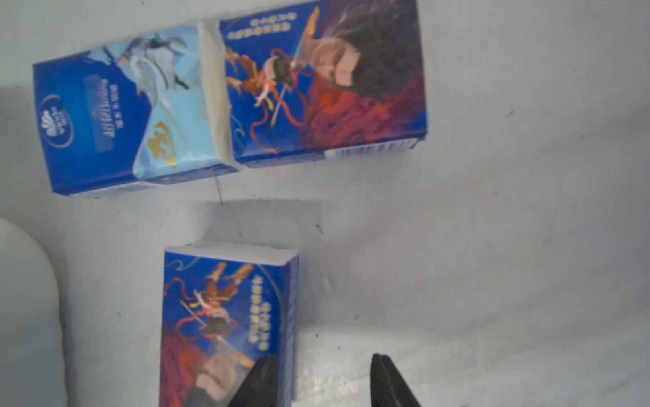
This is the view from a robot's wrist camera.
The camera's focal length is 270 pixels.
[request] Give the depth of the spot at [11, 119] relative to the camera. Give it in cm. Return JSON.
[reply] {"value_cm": 13.9}
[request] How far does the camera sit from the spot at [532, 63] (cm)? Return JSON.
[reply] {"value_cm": 12.0}
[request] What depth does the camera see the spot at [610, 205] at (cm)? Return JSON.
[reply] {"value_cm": 11.7}
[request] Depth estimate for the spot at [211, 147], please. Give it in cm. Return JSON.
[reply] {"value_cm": 10.3}
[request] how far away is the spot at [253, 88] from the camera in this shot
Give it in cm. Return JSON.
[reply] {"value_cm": 10.1}
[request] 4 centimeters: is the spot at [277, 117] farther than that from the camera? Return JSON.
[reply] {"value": true}
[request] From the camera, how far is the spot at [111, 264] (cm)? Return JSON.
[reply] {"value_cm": 13.4}
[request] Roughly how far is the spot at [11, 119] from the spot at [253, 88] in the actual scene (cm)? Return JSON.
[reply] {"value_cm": 13.9}
